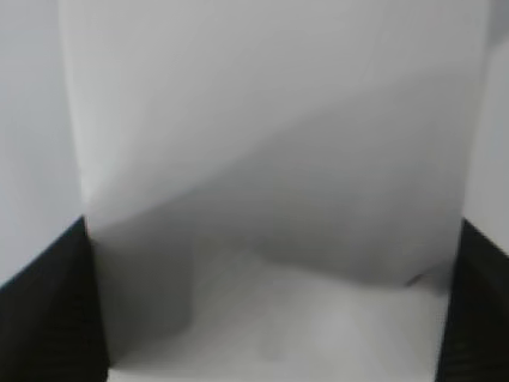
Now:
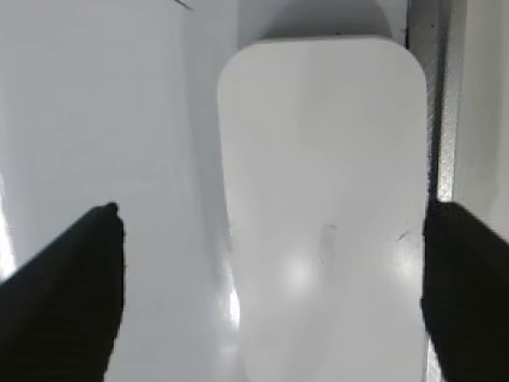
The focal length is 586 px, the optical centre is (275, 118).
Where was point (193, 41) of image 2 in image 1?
out of view
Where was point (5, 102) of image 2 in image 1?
out of view
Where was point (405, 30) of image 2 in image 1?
out of view
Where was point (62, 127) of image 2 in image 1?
out of view
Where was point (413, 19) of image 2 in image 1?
out of view
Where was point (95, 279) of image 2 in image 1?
on the gripper
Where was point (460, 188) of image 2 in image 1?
out of view
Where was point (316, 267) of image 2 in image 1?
out of view
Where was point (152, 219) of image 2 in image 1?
out of view
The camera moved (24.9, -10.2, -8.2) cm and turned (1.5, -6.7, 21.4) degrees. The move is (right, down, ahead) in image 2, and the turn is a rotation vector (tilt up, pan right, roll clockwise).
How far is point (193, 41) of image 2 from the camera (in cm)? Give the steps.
Match in image 1: out of view, so can't triangulate
Depth by eye ≈ 19.5 cm
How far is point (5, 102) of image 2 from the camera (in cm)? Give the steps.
Match in image 1: out of view, so can't triangulate
Depth by eye ≈ 20.9 cm
